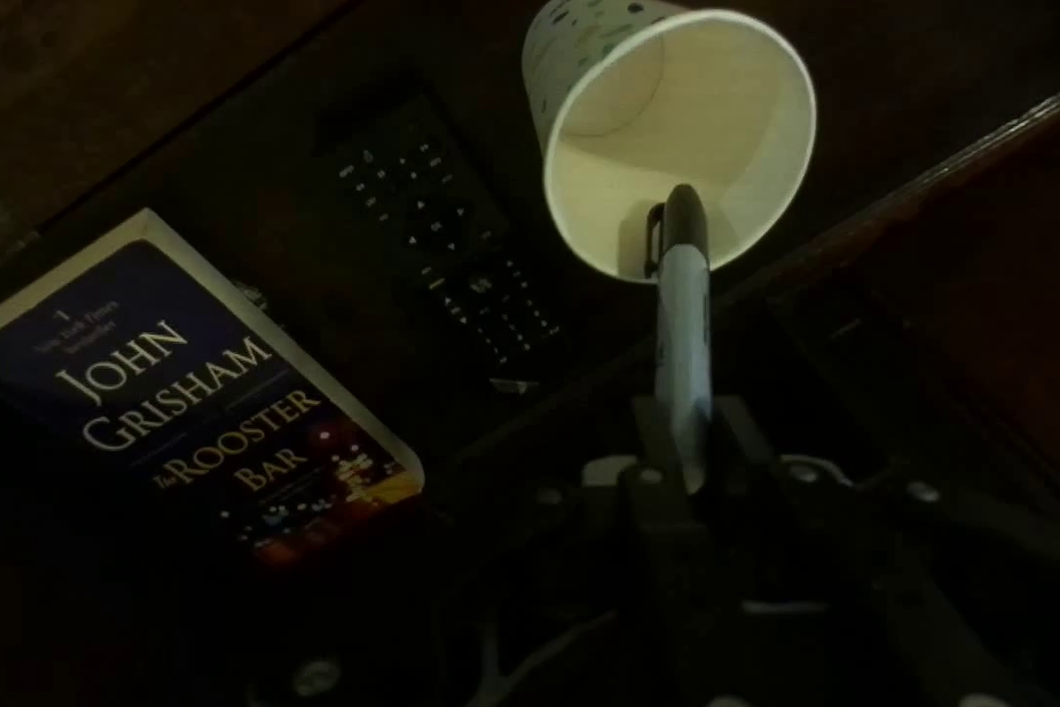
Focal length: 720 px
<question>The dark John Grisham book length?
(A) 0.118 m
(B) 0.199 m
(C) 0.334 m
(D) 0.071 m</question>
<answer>B</answer>
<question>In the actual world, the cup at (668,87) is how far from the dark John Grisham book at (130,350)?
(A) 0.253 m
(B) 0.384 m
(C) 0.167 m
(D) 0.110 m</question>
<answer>A</answer>
